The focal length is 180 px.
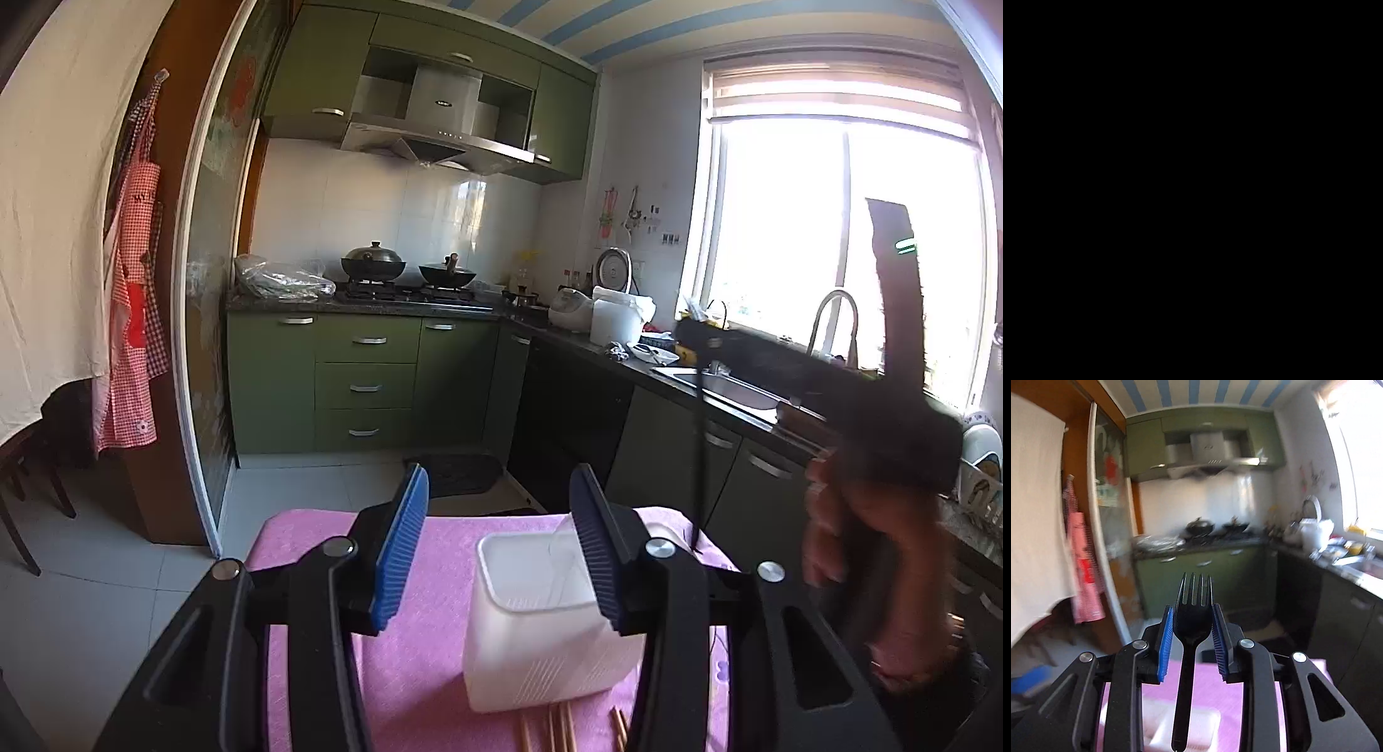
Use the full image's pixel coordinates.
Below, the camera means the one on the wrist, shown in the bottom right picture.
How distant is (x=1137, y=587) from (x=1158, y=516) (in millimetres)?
896

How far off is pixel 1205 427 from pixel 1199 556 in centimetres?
139.4

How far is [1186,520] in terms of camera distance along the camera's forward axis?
80.62 inches

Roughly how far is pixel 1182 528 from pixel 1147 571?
70.3cm

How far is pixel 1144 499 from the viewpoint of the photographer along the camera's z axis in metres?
1.98

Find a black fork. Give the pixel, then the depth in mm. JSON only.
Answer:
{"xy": [1192, 623], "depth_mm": 112}

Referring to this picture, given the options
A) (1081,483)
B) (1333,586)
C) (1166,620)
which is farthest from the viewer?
(1081,483)

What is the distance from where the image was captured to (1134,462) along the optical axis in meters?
1.52

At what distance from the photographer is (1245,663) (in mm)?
70

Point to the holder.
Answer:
(1203, 726)

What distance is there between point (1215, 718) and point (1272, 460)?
2109 millimetres

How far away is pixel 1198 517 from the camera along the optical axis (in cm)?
204.8

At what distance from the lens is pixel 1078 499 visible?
3.161 ft

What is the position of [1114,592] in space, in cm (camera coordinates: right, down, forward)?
(-58.5, 18.9, 115.7)

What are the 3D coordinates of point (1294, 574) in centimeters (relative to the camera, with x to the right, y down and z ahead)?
(69.7, 5.8, 112.3)

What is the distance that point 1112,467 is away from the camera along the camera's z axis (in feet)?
4.09

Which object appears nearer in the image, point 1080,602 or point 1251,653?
point 1251,653

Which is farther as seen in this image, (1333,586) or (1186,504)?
(1186,504)

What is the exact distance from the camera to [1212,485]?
78.00 inches
